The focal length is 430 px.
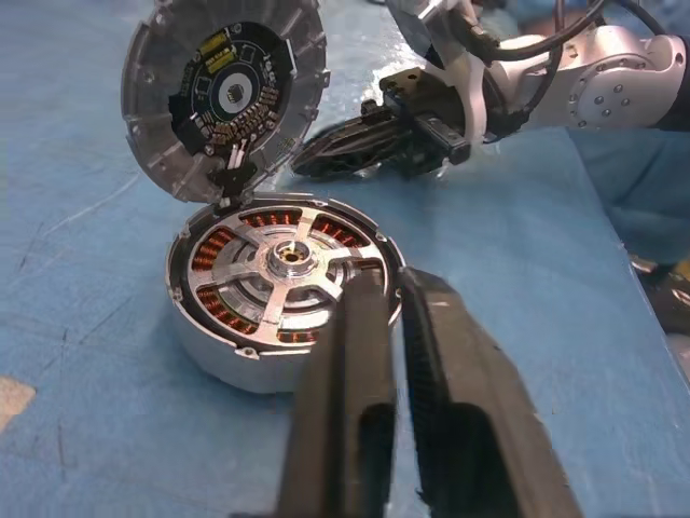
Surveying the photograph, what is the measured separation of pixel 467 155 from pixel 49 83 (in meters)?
0.290

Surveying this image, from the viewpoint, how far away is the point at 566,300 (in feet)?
0.734

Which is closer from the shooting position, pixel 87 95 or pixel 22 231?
pixel 22 231

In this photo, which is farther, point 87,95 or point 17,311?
point 87,95

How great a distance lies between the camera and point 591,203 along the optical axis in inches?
11.88

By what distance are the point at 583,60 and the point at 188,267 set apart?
0.256 meters

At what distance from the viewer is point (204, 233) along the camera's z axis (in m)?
0.172

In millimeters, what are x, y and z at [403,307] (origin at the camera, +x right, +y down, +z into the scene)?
(12, 10, 87)

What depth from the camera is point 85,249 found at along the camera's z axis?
0.193 meters

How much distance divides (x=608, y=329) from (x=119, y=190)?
26.4 cm

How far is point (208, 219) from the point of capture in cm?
17.8

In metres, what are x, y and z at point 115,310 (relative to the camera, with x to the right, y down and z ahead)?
(-0.094, 0.020, 0.173)

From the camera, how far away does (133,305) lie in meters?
0.176

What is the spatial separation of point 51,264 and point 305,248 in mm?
112

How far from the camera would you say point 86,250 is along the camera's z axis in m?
0.193

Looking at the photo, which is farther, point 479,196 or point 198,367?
point 479,196

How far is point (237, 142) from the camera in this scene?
176 millimetres

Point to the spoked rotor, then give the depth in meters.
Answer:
(287,260), 0.174 meters
